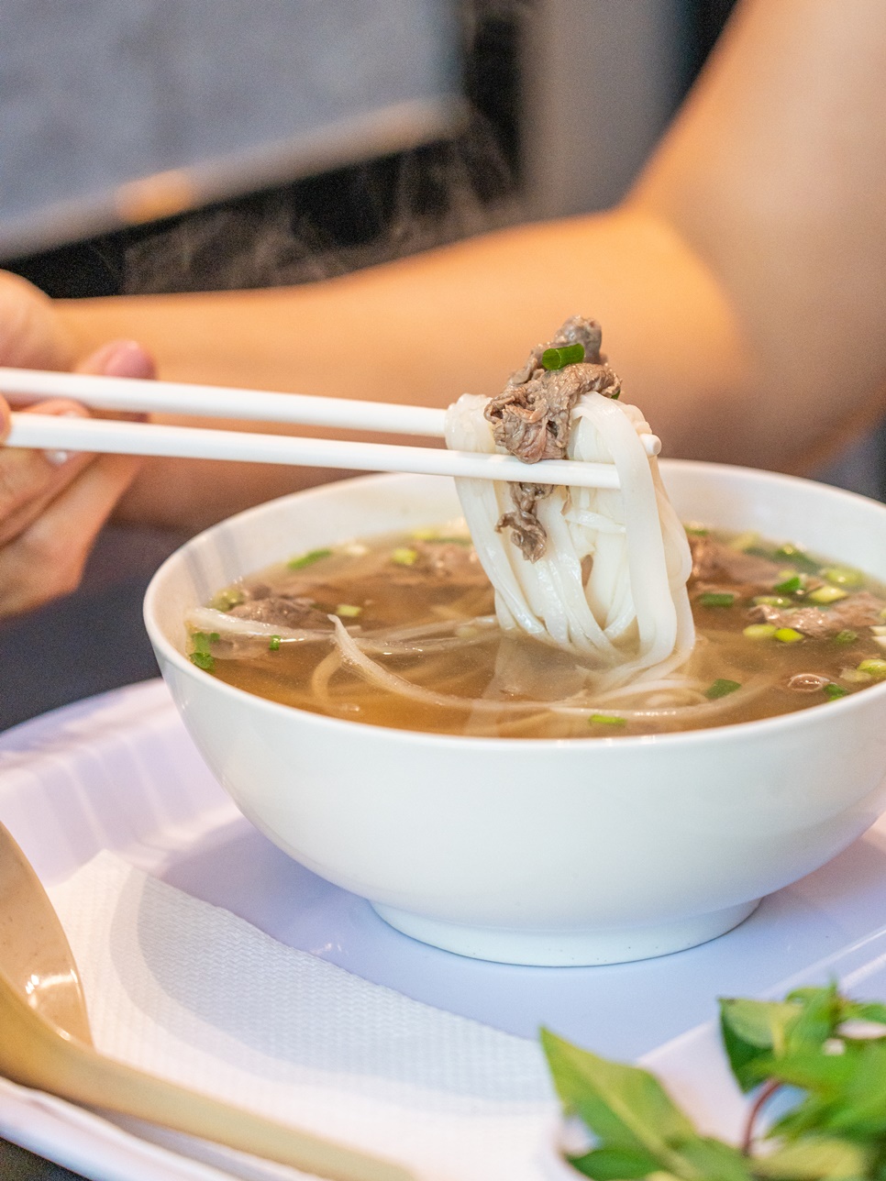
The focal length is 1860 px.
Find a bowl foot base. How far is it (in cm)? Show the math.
Pixel: (567, 942)
Opposite edges: (390, 923), (751, 913)
Apparent size = √((751 − 390)² + (923 − 913)²) = 361 px
Physical size ≈ 8.1 cm
Depth = focal length × physical size / apparent size = 1860 × 8.1 / 361 = 41.7 cm
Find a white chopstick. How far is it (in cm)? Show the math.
Pixel: (294, 451)
Opposite edges: (11, 433), (615, 475)
Apparent size = √((615 − 11)² + (475 − 433)²) = 605 px
Physical size ≈ 14.7 cm
Depth = focal length × physical size / apparent size = 1860 × 14.7 / 605 = 45.2 cm
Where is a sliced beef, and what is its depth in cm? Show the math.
Pixel: (544, 419)
Opposite edges: (513, 540), (577, 315)
Apparent size = √((577 − 513)² + (540 − 315)²) = 234 px
Physical size ≈ 5.7 cm
Depth = focal length × physical size / apparent size = 1860 × 5.7 / 234 = 45.3 cm
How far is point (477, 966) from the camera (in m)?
0.424
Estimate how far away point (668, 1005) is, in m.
0.408
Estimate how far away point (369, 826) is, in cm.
39.5
